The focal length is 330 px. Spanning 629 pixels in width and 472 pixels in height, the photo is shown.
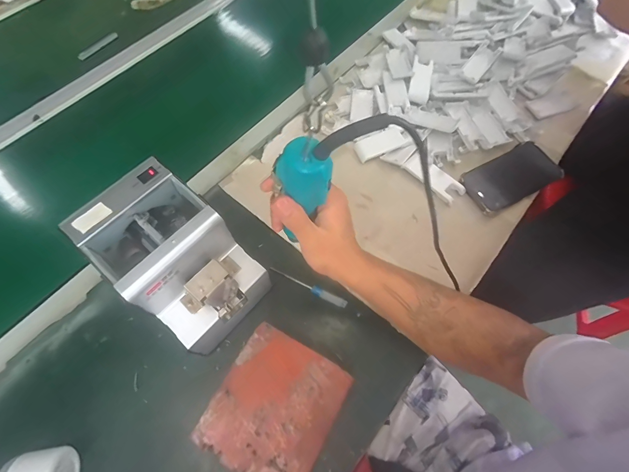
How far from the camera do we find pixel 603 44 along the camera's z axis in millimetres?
672

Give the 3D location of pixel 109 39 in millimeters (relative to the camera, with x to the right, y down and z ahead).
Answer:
(-442, -422, 708)

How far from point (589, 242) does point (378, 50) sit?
613 millimetres

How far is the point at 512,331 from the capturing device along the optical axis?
375mm

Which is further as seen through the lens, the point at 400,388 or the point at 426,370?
the point at 426,370

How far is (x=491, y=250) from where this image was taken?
1.629 ft

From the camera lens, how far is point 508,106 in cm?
59.1

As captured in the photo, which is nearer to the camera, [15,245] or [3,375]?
[3,375]

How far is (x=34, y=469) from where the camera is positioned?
0.338 meters

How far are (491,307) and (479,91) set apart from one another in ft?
1.316

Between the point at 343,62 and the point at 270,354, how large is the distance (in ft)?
1.855

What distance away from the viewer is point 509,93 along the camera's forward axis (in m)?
0.609

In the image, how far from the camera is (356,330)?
443 mm

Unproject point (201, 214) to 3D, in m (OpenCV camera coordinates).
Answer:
(-0.119, -0.022, 0.347)

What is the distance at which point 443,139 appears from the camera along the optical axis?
0.548 metres

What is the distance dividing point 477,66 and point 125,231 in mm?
648

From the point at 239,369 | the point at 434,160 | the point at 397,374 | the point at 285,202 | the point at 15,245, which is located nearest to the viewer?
the point at 285,202

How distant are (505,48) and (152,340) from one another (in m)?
0.784

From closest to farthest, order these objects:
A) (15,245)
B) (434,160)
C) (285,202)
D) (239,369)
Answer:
1. (285,202)
2. (239,369)
3. (434,160)
4. (15,245)

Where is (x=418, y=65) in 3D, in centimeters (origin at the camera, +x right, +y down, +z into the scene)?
(19.3, -31.7, 61.1)

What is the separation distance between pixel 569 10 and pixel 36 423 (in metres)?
1.129

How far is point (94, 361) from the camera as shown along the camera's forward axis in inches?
16.53

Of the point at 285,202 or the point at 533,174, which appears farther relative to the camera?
the point at 533,174
